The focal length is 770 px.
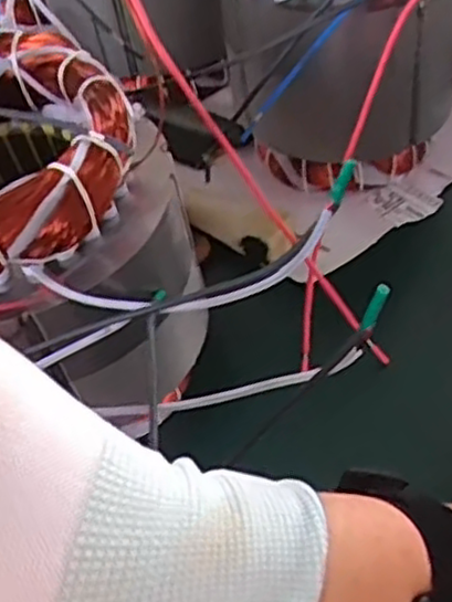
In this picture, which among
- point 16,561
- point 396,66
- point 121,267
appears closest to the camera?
point 16,561

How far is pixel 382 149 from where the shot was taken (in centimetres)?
53.7

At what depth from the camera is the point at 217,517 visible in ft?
0.617

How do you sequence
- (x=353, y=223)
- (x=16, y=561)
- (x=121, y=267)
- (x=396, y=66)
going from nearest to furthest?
(x=16, y=561)
(x=121, y=267)
(x=396, y=66)
(x=353, y=223)

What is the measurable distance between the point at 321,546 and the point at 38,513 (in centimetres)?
7.2

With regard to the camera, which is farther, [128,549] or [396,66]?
[396,66]

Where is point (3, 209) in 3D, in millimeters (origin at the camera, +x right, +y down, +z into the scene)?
(-84, -34, 312)

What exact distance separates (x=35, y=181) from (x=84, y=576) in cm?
18.7

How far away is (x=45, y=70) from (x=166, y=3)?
251mm

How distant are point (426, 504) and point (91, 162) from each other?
0.194 meters

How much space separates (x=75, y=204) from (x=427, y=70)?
0.273 m

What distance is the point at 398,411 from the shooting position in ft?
1.456

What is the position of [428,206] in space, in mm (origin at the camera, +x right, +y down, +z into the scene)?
(146, -68, 543)

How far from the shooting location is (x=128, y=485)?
0.179 metres

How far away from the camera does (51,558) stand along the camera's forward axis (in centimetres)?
16.4

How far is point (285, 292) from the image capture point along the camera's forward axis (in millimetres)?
496

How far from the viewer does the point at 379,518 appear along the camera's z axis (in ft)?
0.688

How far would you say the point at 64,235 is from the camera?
330 mm

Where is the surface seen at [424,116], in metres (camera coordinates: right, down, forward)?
(0.135, -0.124, 0.514)

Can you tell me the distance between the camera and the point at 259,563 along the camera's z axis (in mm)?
186

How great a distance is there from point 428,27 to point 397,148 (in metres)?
0.087

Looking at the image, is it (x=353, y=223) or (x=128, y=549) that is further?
(x=353, y=223)
